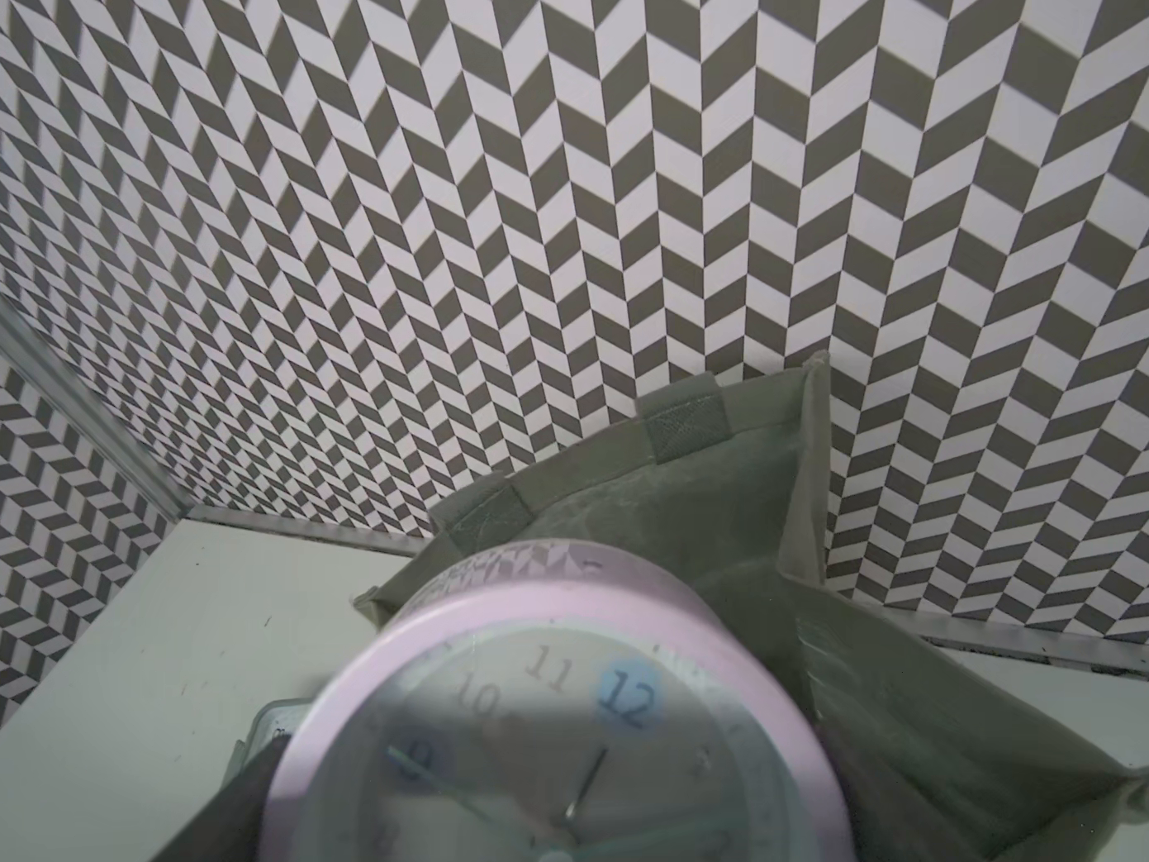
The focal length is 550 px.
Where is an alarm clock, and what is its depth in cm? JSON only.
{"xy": [557, 759], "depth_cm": 9.2}
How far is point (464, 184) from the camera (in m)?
0.34
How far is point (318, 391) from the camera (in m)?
0.53
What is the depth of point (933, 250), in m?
0.28
